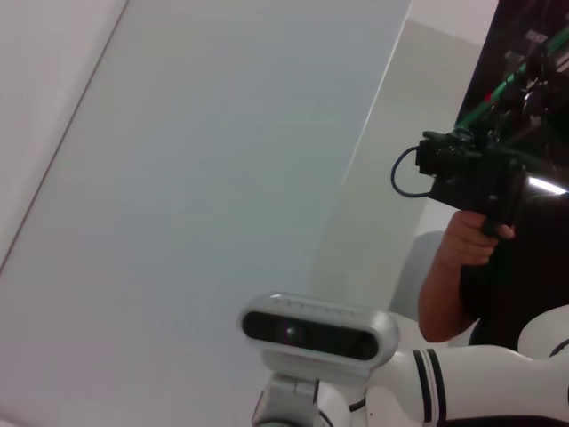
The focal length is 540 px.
- the spot at pixel 372,96 depth (from camera): 76.6 cm
- sensor-to-spot at pixel 91,334 distance: 72.5 cm
- the spot at pixel 168,44 observed depth: 75.5 cm
